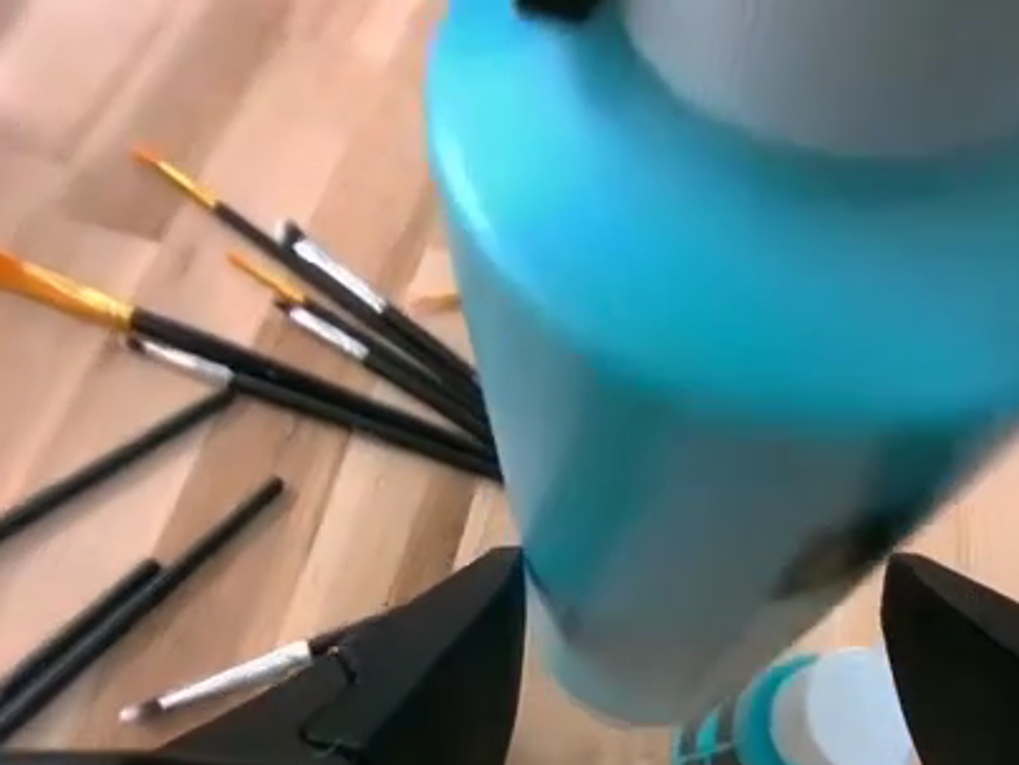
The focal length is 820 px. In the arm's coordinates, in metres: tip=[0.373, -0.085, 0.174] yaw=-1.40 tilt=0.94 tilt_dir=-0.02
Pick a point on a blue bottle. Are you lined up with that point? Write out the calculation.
Blue bottle: at (778, 319)
Going straight down, the gripper lands at: (711, 604)
Gap right in the picture ≈ -0.018 m (measured in the arm's xy plane; from this camera angle, the point appears right of the landing spot)
Gap up in the picture ≈ -0.011 m (measured in the arm's xy plane; from this camera angle, the point appears above the landing spot)
Picture right, in the arm's axes = (cos(yaw), sin(yaw)) = (cos(-1.40), sin(-1.40)) = (0.170, -0.985)
Picture up, in the arm's axes = (-sin(yaw), cos(yaw)) = (0.985, 0.170)
Move = gap right × picture right + gap up × picture up = -0.018 × (0.170, -0.985) + (-0.011) × (0.985, 0.170) = (-0.014, 0.016) m
Target = tip + move = (0.373, -0.085) + (-0.014, 0.016) = (0.359, -0.069) m
Length of the move = √((-0.014)² + 0.016²) = 0.021 m
Lined up (within 0.02 m)? 0.021 ≥ 0.02, so no
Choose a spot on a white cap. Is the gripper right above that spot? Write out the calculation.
White cap: at (841, 733)
Going straight down, the gripper lands at: (711, 604)
Gap right in the picture ≈ 0.047 m
Gap up in the picture ≈ 0.000 m
Picture right, in the arm's axes = (cos(yaw), sin(yaw)) = (cos(-1.40), sin(-1.40)) = (0.170, -0.985)
Picture up, in the arm's axes = (-sin(yaw), cos(yaw)) = (0.985, 0.170)
Move = gap right × picture right + gap up × picture up = 0.047 × (0.170, -0.985) + 0.000 × (0.985, 0.170) = (0.008, -0.046) m
Target = tip + move = (0.373, -0.085) + (0.008, -0.046) = (0.381, -0.131) m
Length of the move = √(0.008² + (-0.046)²) = 0.047 m
Lined up (within 0.02 m)? 0.047 ≥ 0.02, so no
